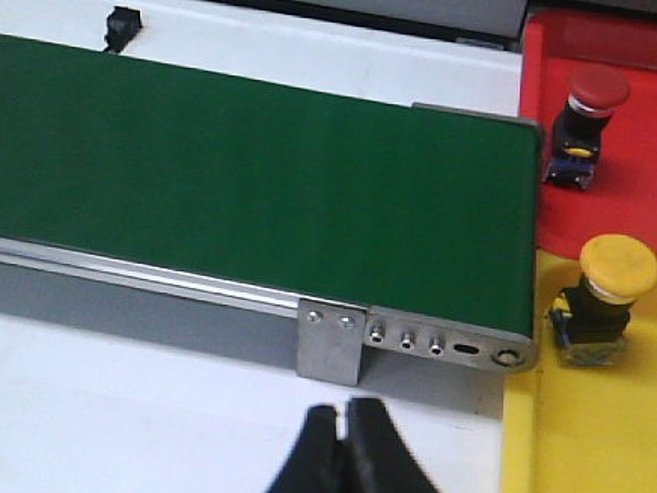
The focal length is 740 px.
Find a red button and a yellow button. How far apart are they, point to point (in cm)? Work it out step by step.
Red button: at (597, 86), depth ≈ 44.7 cm
Yellow button: at (621, 267), depth ≈ 36.0 cm
Difference in the image plane ≈ 10.9 cm
Depth difference = 44.7 − 36.0 = 8.7 cm
Total distance = √(difference in the image plane² + depth difference²) = √(10.9² + 8.7²) = 13.9 cm
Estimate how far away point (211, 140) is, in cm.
41.3
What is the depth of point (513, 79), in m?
0.574
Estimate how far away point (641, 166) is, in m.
0.517
